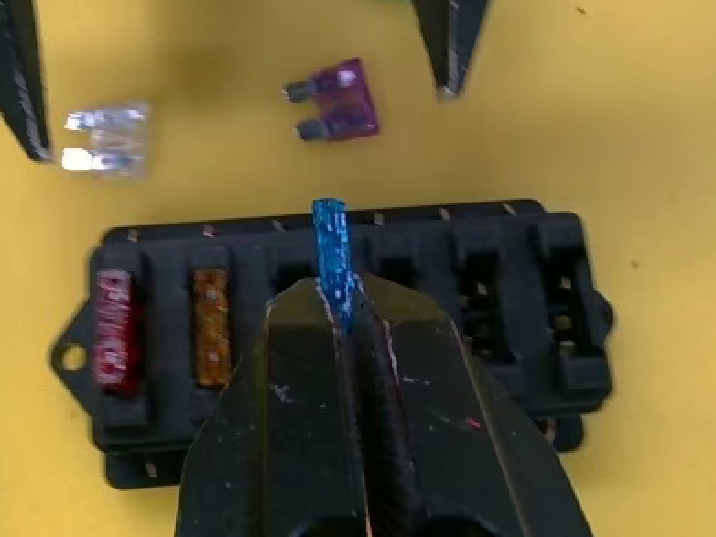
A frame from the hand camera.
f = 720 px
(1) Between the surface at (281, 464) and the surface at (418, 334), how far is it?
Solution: 2.2 centimetres.
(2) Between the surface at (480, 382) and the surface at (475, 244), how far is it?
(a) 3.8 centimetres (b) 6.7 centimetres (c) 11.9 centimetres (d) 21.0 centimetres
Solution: (b)
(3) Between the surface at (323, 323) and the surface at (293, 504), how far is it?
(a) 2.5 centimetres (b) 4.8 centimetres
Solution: (a)
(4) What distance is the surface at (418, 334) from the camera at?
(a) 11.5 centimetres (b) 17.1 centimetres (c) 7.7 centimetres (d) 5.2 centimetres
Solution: (c)
